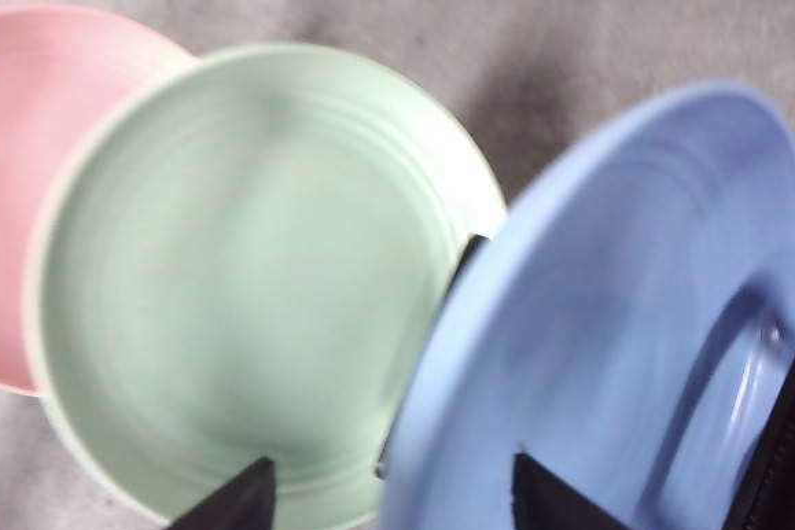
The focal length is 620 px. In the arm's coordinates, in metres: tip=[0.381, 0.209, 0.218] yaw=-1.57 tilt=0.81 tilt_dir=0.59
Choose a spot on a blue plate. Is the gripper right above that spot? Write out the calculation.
Blue plate: at (615, 339)
Going straight down, the gripper lands at: (593, 493)
Error right in the image ≈ 0.032 m
Error up in the image ≈ 0.041 m
Image right, in the arm's axes = (cos(yaw), sin(yaw)) = (cos(-1.57), sin(-1.57)) = (0.001, -1.000)
Image up, in the arm's axes = (-sin(yaw), cos(yaw)) = (1.000, 0.001)
Move = error right × image right + error up × image up = 0.032 × (0.001, -1.000) + 0.041 × (1.000, 0.001) = (0.041, -0.032) m
Target = tip + move = (0.381, 0.209) + (0.041, -0.032) = (0.422, 0.177) m
Distance to move = √(0.041² + (-0.032)²) = 0.052 m
Lined up (within 0.02 m)? 0.052 ≥ 0.02, so no
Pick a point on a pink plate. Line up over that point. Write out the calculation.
Pink plate: at (36, 74)
Going straight down, the gripper lands at: (593, 493)
Error right in the image ≈ -0.236 m
Error up in the image ≈ 0.207 m
Image right, in the arm's axes = (cos(yaw), sin(yaw)) = (cos(-1.57), sin(-1.57)) = (0.001, -1.000)
Image up, in the arm's axes = (-sin(yaw), cos(yaw)) = (1.000, 0.001)
Move = error right × image right + error up × image up = -0.236 × (0.001, -1.000) + 0.207 × (1.000, 0.001) = (0.207, 0.236) m
Target = tip + move = (0.381, 0.209) + (0.207, 0.236) = (0.588, 0.445) m
Distance to move = √(0.207² + 0.236²) = 0.314 m
Lined up before the move (within 0.02 m)? 0.314 ≥ 0.02, so no
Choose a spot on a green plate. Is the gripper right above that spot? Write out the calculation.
Green plate: at (249, 243)
Going straight down, the gripper lands at: (593, 493)
Error right in the image ≈ -0.115 m
Error up in the image ≈ 0.102 m
Image right, in the arm's axes = (cos(yaw), sin(yaw)) = (cos(-1.57), sin(-1.57)) = (0.001, -1.000)
Image up, in the arm's axes = (-sin(yaw), cos(yaw)) = (1.000, 0.001)
Move = error right × image right + error up × image up = -0.115 × (0.001, -1.000) + 0.102 × (1.000, 0.001) = (0.102, 0.115) m
Target = tip + move = (0.381, 0.209) + (0.102, 0.115) = (0.483, 0.324) m
Distance to move = √(0.102² + 0.115²) = 0.154 m
Lined up (within 0.02 m)? 0.154 ≥ 0.02, so no
